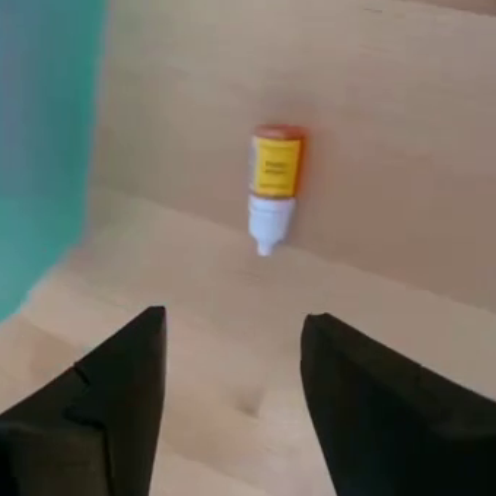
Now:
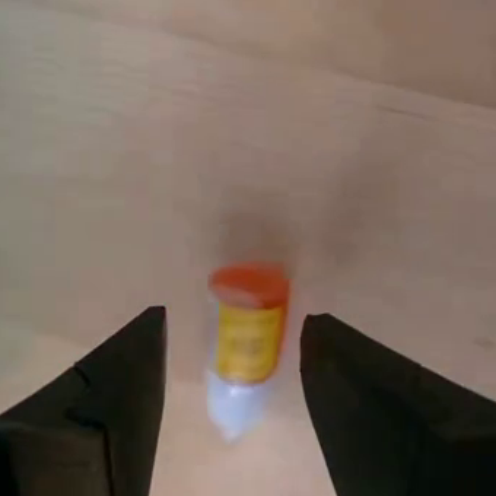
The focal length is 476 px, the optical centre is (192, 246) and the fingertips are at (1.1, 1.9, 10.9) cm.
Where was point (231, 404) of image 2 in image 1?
[265, 220]
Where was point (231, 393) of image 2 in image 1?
[265, 206]
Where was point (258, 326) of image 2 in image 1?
[284, 153]
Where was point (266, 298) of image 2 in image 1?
[291, 135]
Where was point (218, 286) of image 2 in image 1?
[258, 129]
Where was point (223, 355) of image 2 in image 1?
[261, 176]
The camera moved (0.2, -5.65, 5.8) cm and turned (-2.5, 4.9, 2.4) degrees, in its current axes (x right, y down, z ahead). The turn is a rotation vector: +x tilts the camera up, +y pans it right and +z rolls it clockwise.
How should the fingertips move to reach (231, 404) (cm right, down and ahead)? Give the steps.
In image 1: (265, 220)
Lens distortion: small
With the camera's turn undone = (265, 220) rotated by (2.5, -4.9, -2.4) degrees = (222, 197)
Disparity in y = 197 - 404 = -207 px
Pixels from centre = 197 - 246 = -49 px
Depth = (focal length * move down - pixels from centre * move ahead) / disparity = (476 * (-5.65) - (-49) * 5.8) / (-207) = (-2689.4 - (-284.2)) / (-207) = -2405.2 / (-207) = 11.6 cm
Right of the camera = (x - centre x) * depth / focal length = (231 - 192) * 11.6 / 476 = 1.0 cm
Down from the camera = (y - centre y) * depth / focal length = (404 - 246) * 11.6 / 476 = 3.9 cm
Offset = (right, down, depth) - fingertips = (1.0, 3.9, 11.6) - (1.1, 1.9, 10.9) = (-0.1, 2.0, 0.7) cm
Between the fingers? no
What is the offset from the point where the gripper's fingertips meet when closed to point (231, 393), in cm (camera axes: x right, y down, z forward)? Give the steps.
In image 1: (265, 206)
Lens distortion: small
With the camera's turn undone = (265, 206) rotated by (2.5, -4.9, -2.4) degrees = (222, 183)
Disparity in y = 183 - 393 = -210 px
Pixels from centre = 183 - 246 = -63 px
Depth = (focal length * move down - pixels from centre * move ahead) / disparity = (476 * (-5.65) - (-63) * 5.8) / (-210) = (-2689.4 - (-365.4)) / (-210) = -2324 / (-210) = 11.1 cm
Right of the camera = (x - centre x) * depth / focal length = (231 - 192) * 11.1 / 476 = 0.9 cm
Down from the camera = (y - centre y) * depth / focal length = (393 - 246) * 11.1 / 476 = 3.4 cm
Offset = (right, down, depth) - fingertips = (0.9, 3.4, 11.1) - (1.1, 1.9, 10.9) = (-0.2, 1.5, 0.2) cm
Between the fingers? maybe
